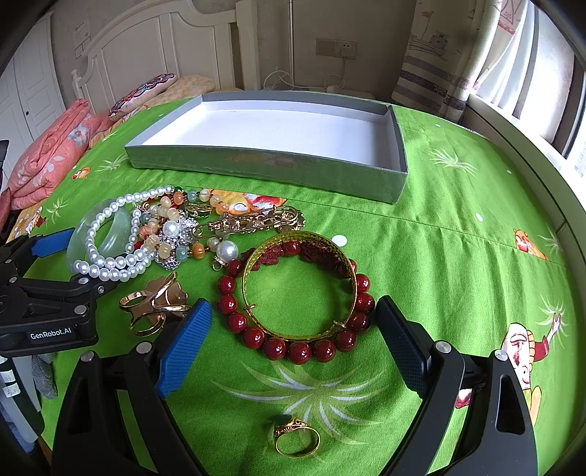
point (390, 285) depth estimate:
13 centimetres
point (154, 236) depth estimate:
13 centimetres
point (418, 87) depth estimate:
51 centimetres
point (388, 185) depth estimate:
15 centimetres
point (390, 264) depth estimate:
13 centimetres
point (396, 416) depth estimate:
8 centimetres
